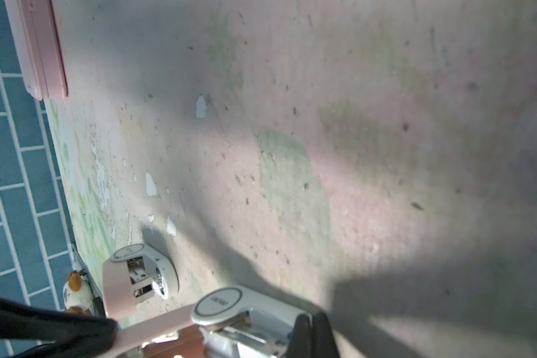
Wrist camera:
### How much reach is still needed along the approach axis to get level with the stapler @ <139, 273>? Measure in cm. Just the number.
8.5

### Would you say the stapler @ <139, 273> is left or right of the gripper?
left

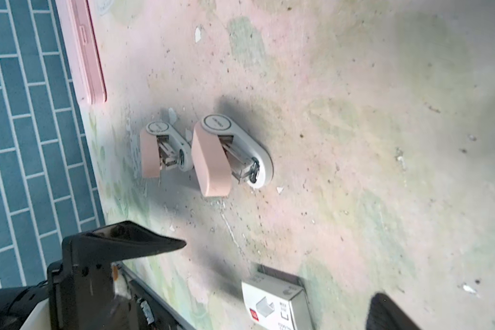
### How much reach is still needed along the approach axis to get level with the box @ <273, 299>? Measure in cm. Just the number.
9.0

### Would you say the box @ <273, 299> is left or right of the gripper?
right

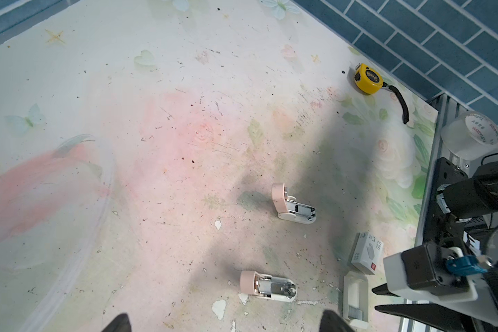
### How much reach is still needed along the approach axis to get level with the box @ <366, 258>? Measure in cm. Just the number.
20.7

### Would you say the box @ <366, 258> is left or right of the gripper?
right

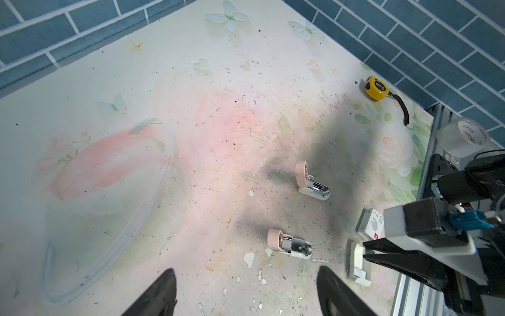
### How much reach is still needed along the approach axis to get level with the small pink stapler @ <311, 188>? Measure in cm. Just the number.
21.4

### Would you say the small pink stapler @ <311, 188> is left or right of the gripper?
right

